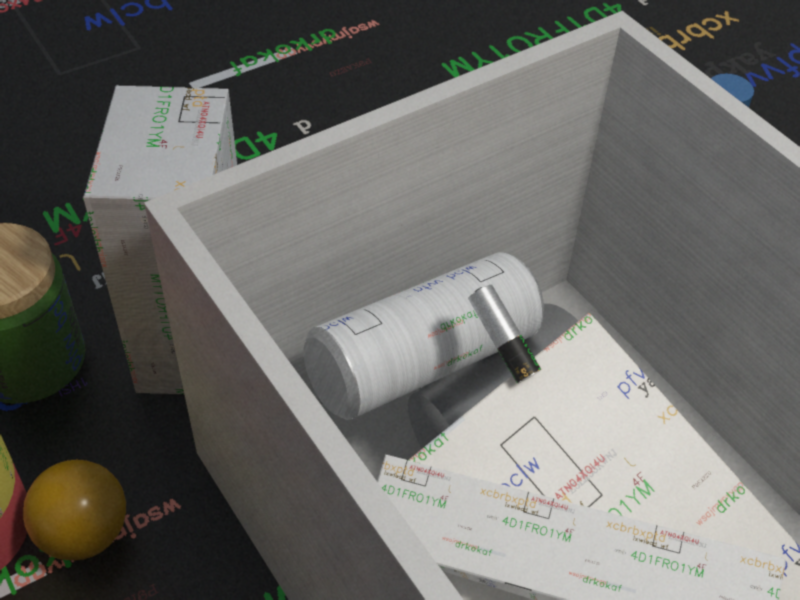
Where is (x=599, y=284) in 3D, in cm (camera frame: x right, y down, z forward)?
(13.7, -1.1, 75.3)

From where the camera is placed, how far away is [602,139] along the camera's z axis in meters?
0.68

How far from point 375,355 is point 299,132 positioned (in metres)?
0.37

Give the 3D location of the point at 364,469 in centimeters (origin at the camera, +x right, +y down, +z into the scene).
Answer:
(-1.4, 6.6, 42.9)

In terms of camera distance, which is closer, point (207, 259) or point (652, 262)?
point (207, 259)

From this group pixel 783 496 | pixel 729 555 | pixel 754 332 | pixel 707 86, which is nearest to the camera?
pixel 729 555

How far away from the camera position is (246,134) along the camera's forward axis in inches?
34.89

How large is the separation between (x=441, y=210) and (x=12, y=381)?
0.949 feet

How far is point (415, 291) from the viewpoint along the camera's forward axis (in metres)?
0.60

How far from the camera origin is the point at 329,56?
3.134ft

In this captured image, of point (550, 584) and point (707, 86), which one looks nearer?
point (550, 584)

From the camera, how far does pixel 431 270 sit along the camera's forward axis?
68.0cm

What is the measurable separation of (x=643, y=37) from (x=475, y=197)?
13.2cm

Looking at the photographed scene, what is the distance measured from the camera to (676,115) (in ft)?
2.01

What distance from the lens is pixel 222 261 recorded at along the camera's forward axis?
1.850 ft

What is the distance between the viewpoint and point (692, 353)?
0.69 metres

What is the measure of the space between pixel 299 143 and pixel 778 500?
0.37m
